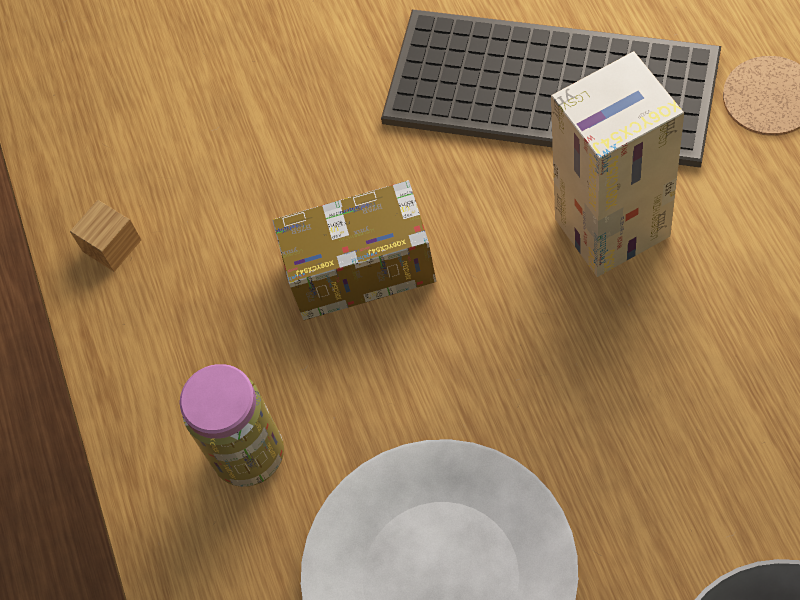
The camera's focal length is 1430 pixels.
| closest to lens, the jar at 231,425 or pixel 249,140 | jar at 231,425 |
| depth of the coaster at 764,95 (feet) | 4.4 |
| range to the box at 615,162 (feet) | 3.7 |
